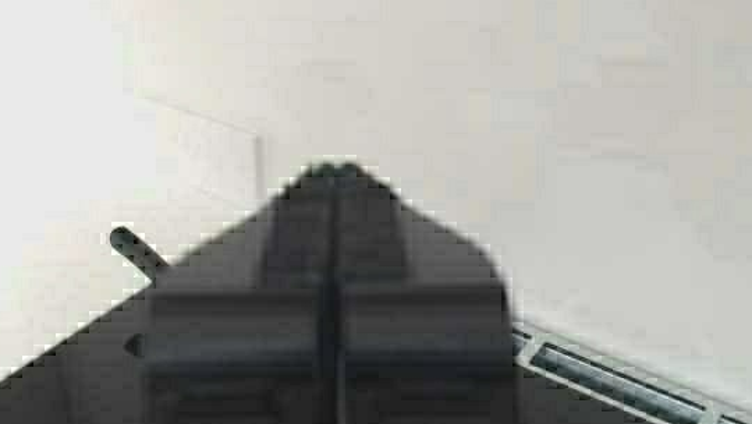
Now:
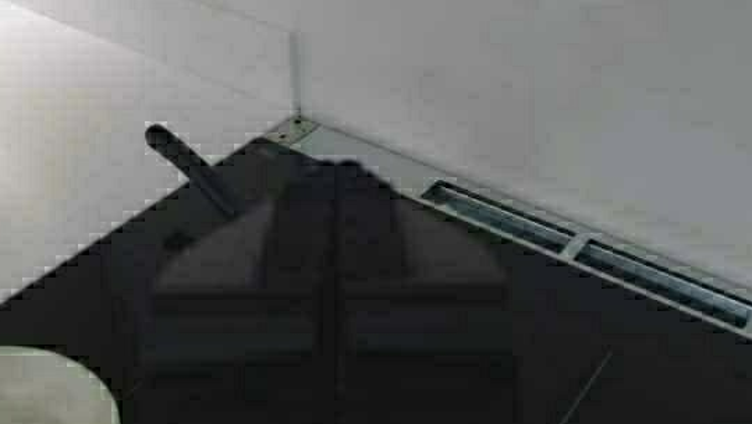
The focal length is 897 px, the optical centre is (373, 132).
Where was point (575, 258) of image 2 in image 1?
[530, 360]
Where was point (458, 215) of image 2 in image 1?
hidden
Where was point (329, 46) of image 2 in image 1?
[291, 148]
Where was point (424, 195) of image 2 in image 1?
hidden
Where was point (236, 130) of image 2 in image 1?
[199, 228]
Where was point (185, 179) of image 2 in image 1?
[148, 276]
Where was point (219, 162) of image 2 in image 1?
[181, 259]
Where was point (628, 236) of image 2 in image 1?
[577, 337]
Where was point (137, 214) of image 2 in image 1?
[98, 310]
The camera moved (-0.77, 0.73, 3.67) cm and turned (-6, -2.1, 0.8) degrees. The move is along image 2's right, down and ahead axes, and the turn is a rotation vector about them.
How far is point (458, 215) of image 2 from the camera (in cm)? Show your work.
Same point in image 1: hidden, so can't triangulate
Depth by eye: about 88.8 cm
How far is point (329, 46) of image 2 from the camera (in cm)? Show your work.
Same point in image 1: (291, 148)
Lens distortion: small
Without the rotation = (291, 148) rotated by (6, 2.1, -0.8) degrees = (323, 55)
Parallax in y = 55 - 46 = 9 px, too small to triangulate
Depth by eye: about 96.6 cm
